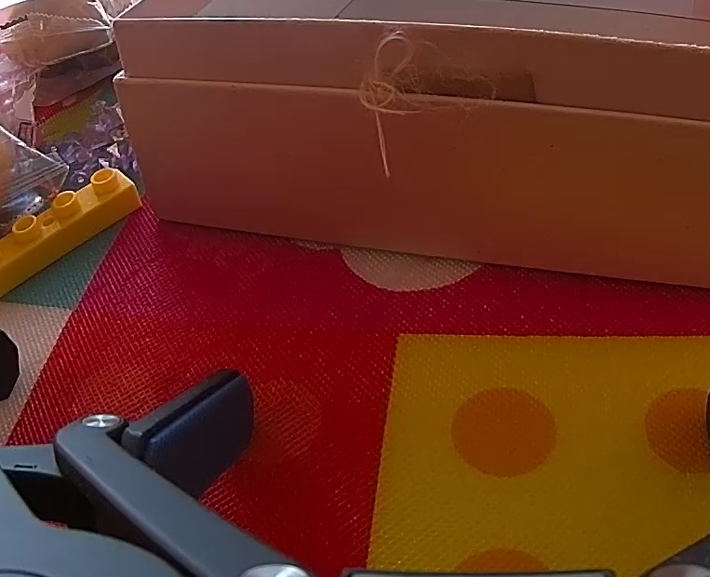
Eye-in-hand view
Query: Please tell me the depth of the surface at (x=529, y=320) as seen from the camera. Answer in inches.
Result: 6.5 inches
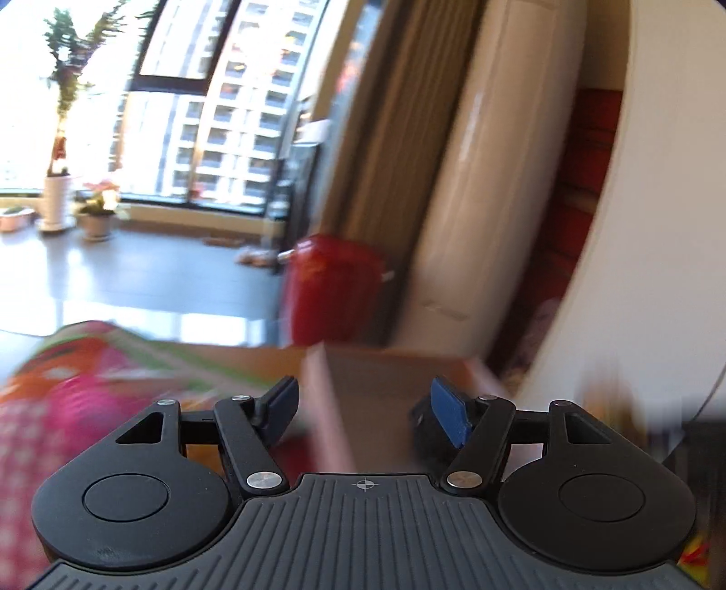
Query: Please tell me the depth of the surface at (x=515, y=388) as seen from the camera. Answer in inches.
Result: 40.9 inches
